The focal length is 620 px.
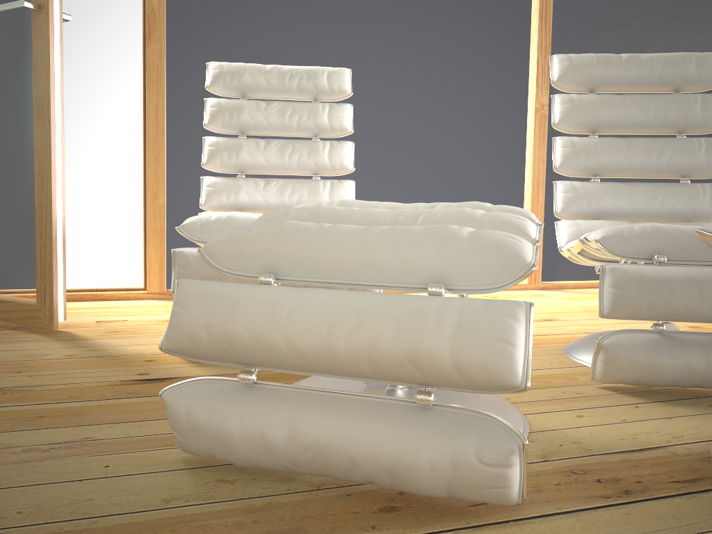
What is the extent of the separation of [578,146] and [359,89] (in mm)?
1196

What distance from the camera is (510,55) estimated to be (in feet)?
10.2

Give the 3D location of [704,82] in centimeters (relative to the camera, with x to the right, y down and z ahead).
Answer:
(117, -56, 207)

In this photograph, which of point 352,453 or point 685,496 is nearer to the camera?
point 352,453

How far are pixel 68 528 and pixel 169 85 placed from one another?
2.16 m

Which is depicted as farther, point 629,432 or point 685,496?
point 629,432

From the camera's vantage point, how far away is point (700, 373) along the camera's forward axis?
1.39 meters

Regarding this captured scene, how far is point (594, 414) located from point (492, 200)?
195 centimetres

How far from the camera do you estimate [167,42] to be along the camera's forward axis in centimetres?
262

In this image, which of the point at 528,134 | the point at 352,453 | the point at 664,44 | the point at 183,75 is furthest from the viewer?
the point at 664,44

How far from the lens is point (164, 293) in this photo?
8.77 ft

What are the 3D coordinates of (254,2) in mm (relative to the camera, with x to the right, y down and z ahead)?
(-448, -1083, 2713)

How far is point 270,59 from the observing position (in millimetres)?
2752

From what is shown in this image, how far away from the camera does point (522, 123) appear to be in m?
3.15

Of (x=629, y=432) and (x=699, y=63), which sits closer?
(x=629, y=432)

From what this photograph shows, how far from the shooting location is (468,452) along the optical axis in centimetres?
82

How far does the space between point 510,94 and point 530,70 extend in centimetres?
17

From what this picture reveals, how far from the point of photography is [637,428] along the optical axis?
121 cm

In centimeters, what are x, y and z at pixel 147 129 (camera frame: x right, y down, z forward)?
(-88, -50, 260)

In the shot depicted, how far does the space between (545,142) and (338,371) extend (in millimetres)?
2599

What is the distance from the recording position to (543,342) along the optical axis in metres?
1.97

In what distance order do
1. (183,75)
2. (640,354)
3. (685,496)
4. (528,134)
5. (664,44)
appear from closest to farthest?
(685,496), (640,354), (183,75), (528,134), (664,44)

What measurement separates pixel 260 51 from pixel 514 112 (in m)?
1.31
